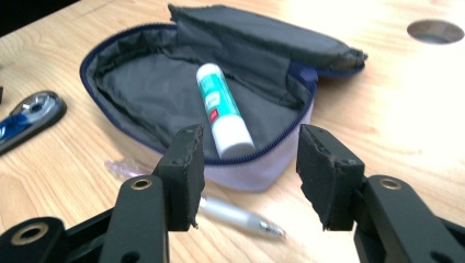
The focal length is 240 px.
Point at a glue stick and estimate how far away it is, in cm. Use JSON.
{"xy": [231, 135], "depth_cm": 16.3}
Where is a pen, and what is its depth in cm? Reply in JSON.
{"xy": [125, 168], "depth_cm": 19.8}
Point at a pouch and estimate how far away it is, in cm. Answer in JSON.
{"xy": [273, 56], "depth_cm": 19.7}
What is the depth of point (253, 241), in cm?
15.0
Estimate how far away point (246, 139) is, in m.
0.159
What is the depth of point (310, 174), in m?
0.088
